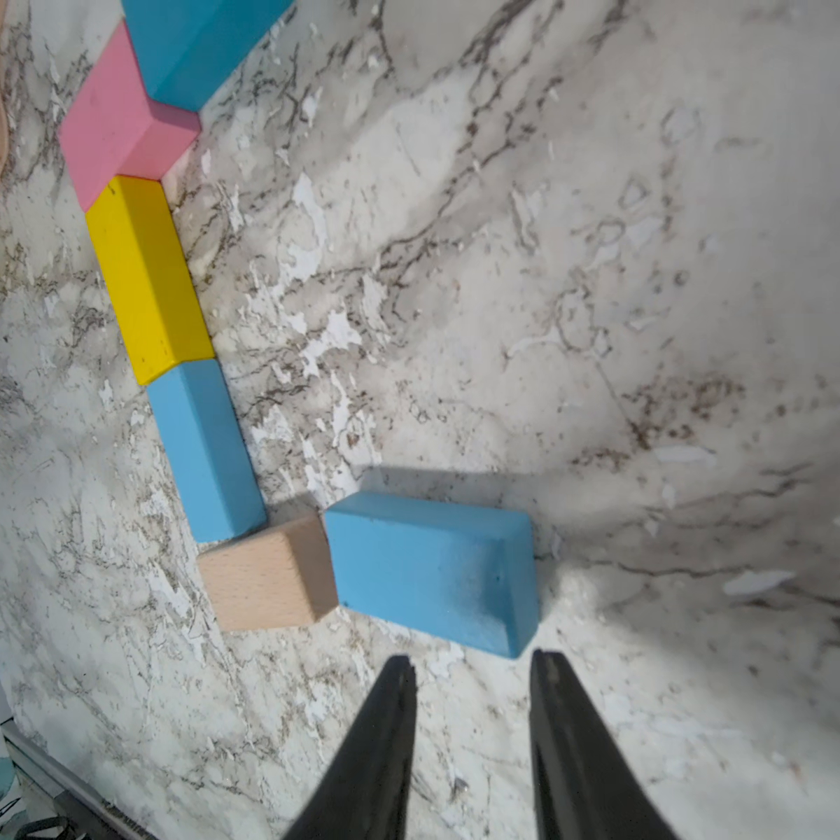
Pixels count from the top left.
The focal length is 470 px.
Should the TCP slide left or right to align with the tan block @ (x=265, y=575)?
Answer: left
State the lateral offset of the pink block @ (x=120, y=135) with respect to the gripper tips.
Answer: 0.108 m to the left
How far is the spine light blue block @ (x=433, y=564) from my fingertips?
Answer: 0.026 m
How much does the wrist need to advance for the fingertips to be even with the pink block @ (x=120, y=135)?
Answer: 0.104 m
